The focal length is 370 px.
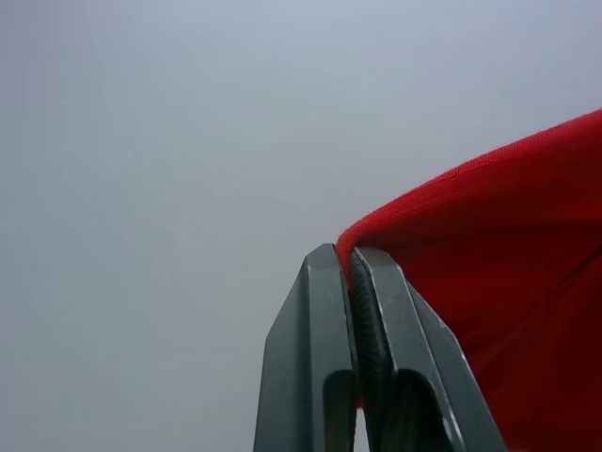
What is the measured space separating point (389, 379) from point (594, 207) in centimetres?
8.0

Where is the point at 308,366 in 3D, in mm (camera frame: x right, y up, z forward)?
(1, -24, 62)

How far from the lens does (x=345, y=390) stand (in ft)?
0.199

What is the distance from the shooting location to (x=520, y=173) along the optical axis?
87mm

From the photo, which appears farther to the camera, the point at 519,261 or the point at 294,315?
the point at 519,261

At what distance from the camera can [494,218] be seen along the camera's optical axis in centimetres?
9.5

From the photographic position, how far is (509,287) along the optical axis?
10.9 centimetres

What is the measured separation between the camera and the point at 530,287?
11.1 centimetres

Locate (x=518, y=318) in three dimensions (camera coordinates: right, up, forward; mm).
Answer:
(67, -29, 113)

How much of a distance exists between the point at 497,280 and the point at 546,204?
2.5 cm

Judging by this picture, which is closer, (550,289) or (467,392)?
(467,392)

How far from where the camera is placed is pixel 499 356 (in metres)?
0.116

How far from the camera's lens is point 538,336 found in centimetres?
11.4

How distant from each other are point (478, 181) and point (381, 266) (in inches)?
1.30

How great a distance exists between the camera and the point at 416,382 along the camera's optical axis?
6.1cm

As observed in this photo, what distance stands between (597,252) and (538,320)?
0.027 meters

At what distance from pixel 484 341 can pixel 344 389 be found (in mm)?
74

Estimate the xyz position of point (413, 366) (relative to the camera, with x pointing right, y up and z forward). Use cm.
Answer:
(1.9, -2.3, 6.1)

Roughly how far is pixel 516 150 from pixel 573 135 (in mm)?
13

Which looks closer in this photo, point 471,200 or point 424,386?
point 424,386

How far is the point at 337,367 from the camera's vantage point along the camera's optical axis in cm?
6.0
